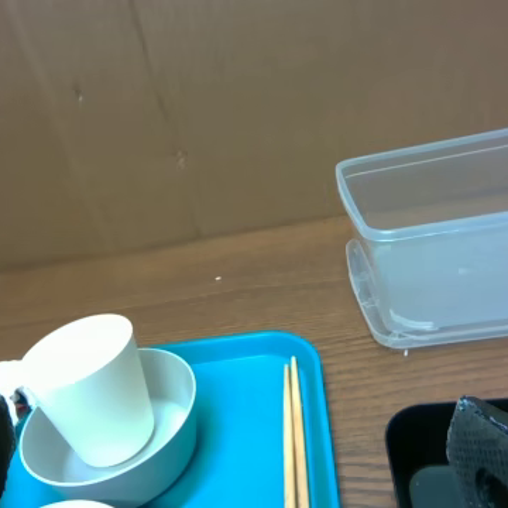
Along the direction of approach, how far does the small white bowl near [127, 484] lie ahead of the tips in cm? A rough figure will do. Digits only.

11

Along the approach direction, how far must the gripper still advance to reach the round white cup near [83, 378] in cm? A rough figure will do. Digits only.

14

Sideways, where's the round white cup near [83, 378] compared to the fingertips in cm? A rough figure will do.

left: 9

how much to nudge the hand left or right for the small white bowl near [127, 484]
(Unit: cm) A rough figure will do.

left: 6

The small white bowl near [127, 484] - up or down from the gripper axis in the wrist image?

down

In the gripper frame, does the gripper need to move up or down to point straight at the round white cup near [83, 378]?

down

